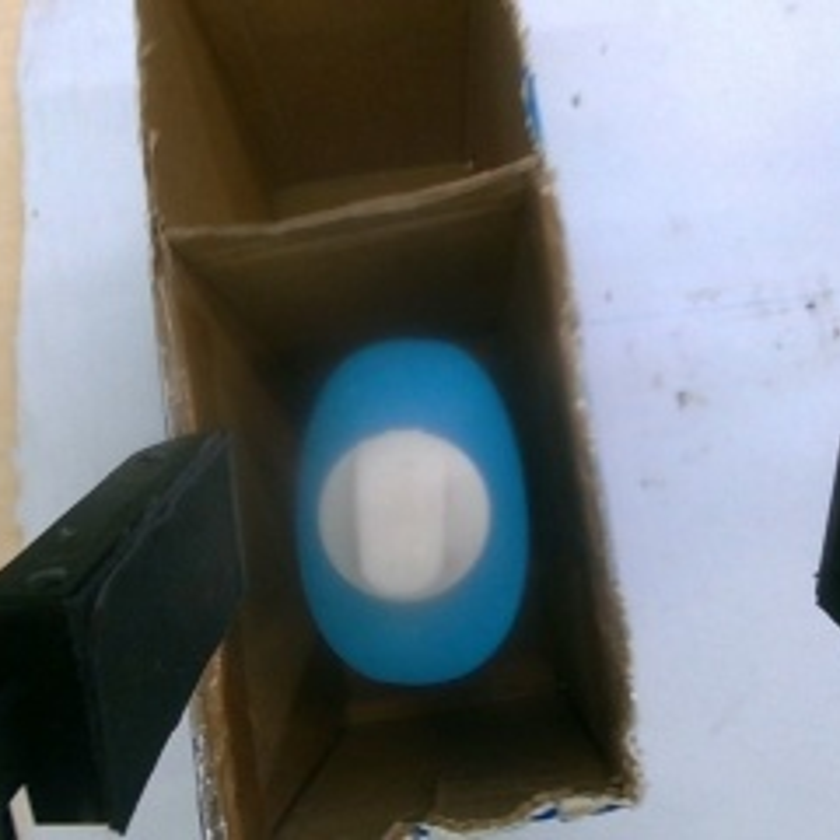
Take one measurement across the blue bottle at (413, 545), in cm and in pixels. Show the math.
Physical size ≈ 8.0 cm
Edge pixels: (413, 341), (413, 684)
Size in pixels = 684 − 341 = 343 px
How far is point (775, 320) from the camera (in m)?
0.349
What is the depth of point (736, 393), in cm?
34.3
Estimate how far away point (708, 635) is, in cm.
32.5
